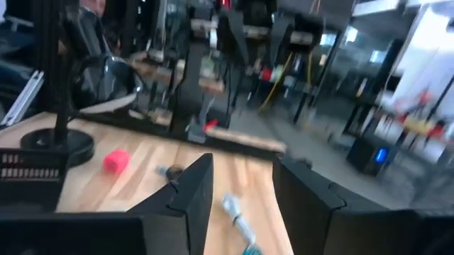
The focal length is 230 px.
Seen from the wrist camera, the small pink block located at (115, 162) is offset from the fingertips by 0.225 m left.
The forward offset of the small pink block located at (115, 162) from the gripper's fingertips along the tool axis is 0.298 m.
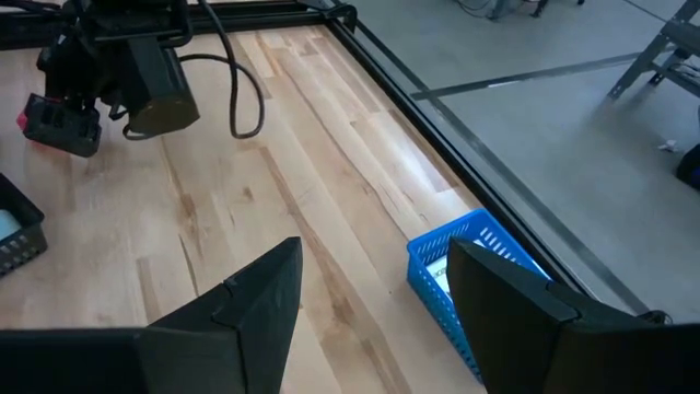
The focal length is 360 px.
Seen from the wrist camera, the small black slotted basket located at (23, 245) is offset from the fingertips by 0.291 m left.
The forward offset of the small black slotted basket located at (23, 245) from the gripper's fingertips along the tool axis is 0.173 m.
